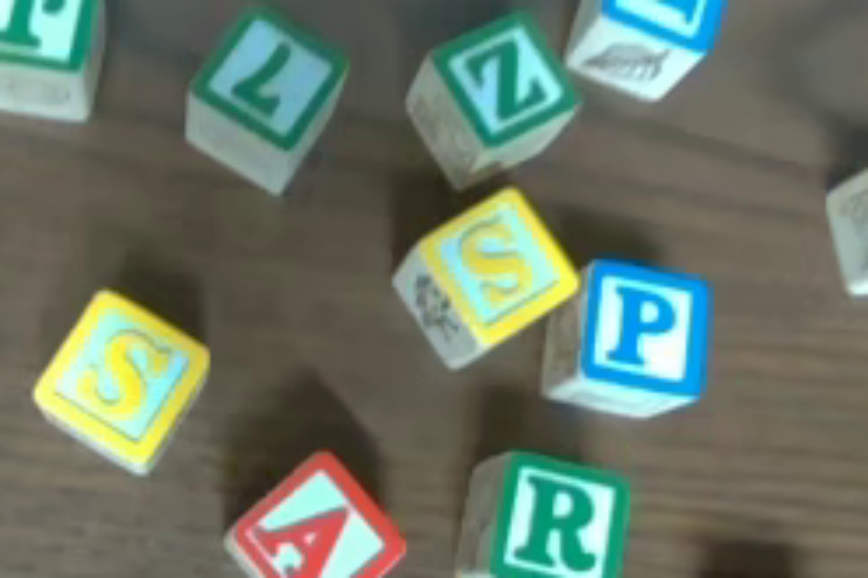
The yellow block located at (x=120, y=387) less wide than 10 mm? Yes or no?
No.
